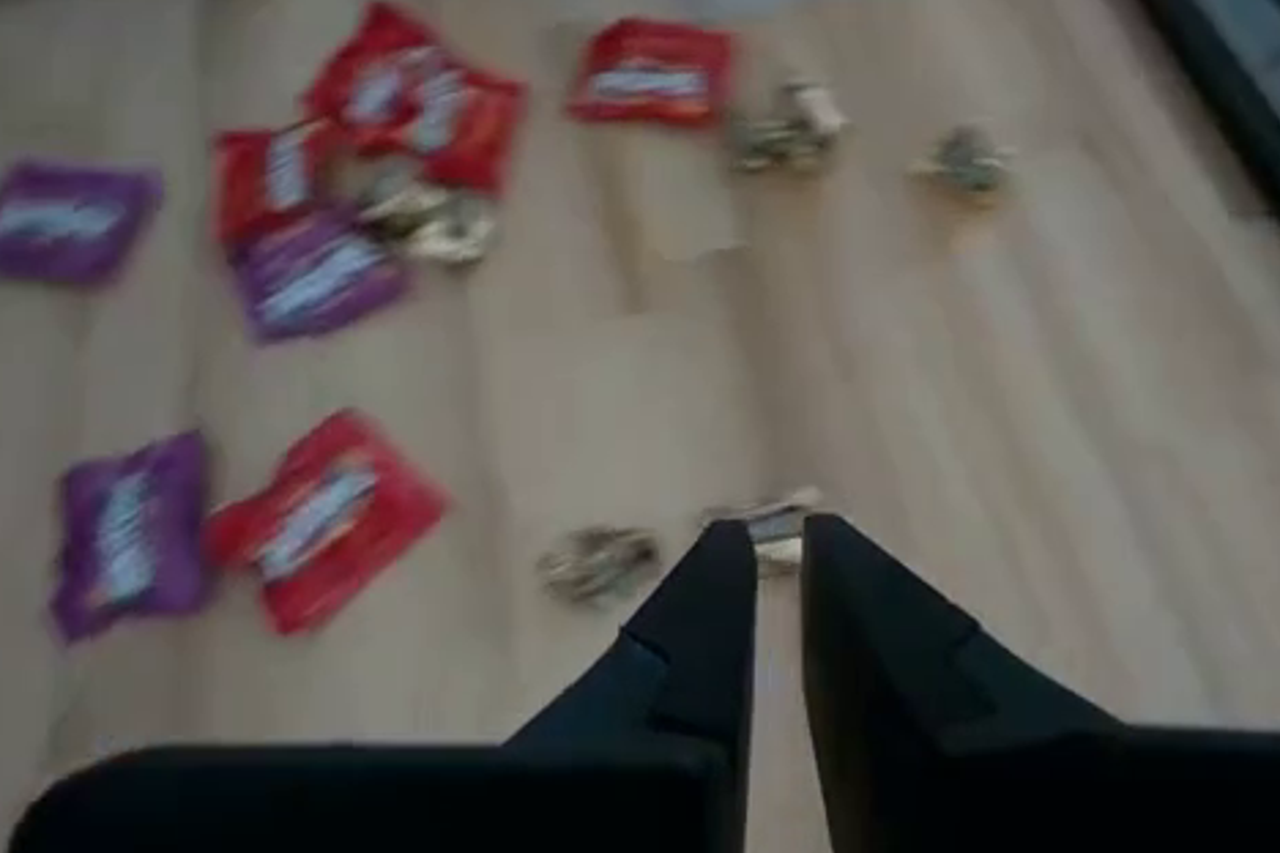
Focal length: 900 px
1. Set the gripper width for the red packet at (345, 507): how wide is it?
0.073 meters.
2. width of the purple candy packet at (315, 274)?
0.072 meters.
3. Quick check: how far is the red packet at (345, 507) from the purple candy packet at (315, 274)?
0.121 meters.
